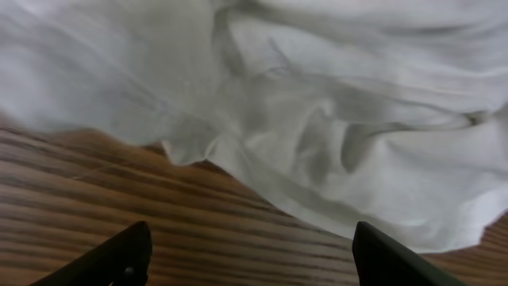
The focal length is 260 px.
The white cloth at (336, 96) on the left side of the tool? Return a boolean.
False
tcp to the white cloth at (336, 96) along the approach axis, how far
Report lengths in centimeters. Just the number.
4.4
